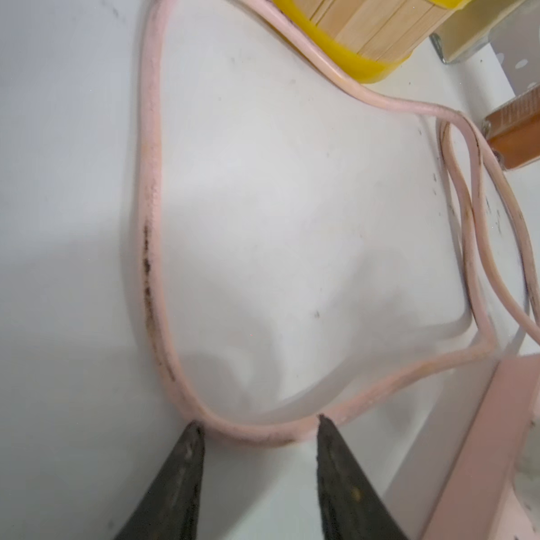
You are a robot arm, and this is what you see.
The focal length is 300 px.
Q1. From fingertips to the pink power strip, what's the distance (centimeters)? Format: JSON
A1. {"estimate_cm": 15.9}

